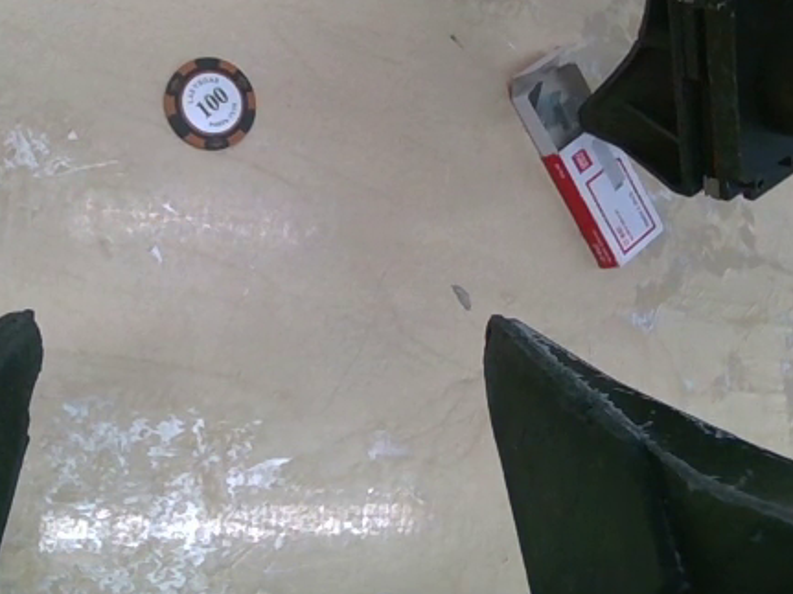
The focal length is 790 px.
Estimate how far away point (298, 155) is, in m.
0.35
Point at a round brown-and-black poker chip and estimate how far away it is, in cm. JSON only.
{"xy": [208, 94], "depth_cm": 33.8}
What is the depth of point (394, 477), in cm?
35.8
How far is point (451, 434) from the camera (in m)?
0.37
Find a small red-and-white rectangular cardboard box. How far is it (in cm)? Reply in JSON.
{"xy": [593, 171], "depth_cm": 39.4}
